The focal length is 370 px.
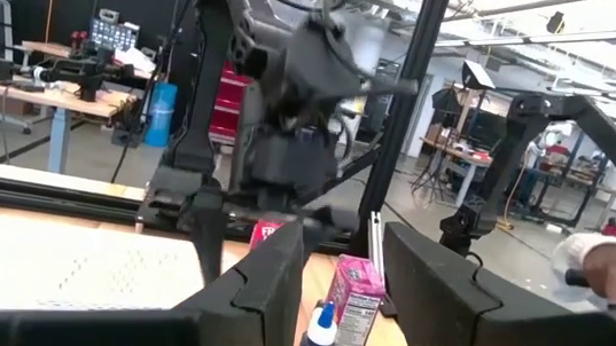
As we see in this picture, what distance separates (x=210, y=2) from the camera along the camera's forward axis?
1.751 ft

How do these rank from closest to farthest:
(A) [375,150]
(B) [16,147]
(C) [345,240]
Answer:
1. (A) [375,150]
2. (C) [345,240]
3. (B) [16,147]

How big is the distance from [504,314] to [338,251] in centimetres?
71.6

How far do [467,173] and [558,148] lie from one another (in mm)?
1235

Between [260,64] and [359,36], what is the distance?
16.251 ft

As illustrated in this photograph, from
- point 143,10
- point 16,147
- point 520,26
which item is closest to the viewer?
point 16,147

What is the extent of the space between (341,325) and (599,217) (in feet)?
17.953

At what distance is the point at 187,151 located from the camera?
605 millimetres

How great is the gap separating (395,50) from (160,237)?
16.312ft

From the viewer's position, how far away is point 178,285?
51.1cm

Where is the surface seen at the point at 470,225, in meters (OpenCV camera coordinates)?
(0.351, 0.113, 0.794)

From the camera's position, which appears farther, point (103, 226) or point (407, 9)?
point (407, 9)

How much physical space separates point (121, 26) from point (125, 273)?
4.150 metres

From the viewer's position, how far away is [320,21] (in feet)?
0.985

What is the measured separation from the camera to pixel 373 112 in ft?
15.000

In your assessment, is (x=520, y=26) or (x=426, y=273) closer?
(x=426, y=273)

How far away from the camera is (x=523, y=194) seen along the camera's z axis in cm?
481.1

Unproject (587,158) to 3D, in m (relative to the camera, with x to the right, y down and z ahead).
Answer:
(3.483, -0.177, 4.547)

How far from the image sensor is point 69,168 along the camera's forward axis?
8.962 feet

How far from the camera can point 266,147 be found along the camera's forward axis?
300mm

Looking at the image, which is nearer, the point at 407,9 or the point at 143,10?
the point at 143,10

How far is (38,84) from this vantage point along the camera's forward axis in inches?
70.78

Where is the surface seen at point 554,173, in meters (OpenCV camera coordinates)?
(3.140, 0.009, 4.663)
